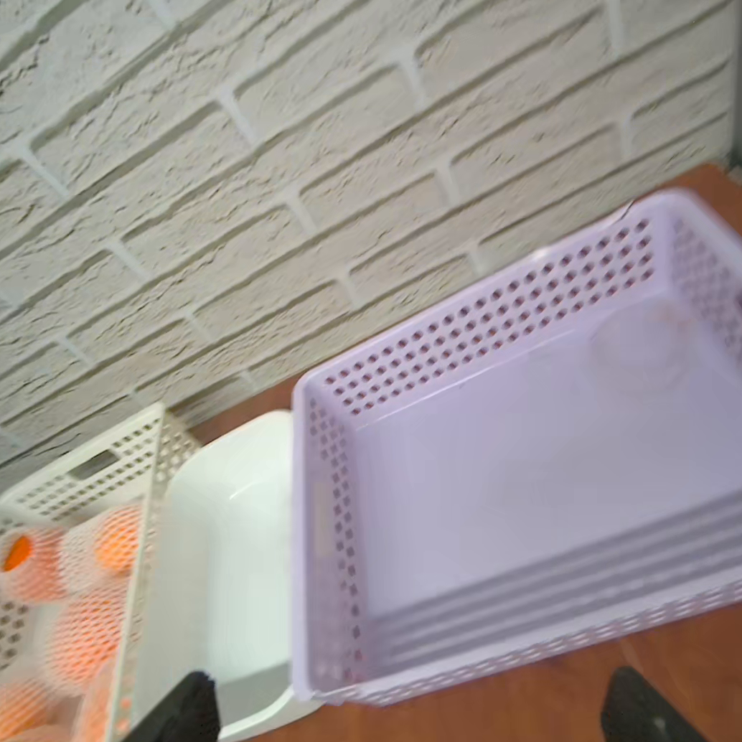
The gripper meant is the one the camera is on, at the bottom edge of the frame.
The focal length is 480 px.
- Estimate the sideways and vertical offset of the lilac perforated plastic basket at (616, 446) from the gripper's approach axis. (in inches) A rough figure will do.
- 6 inches to the right, 3 inches down
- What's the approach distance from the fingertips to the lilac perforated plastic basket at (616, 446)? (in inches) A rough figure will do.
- 10 inches
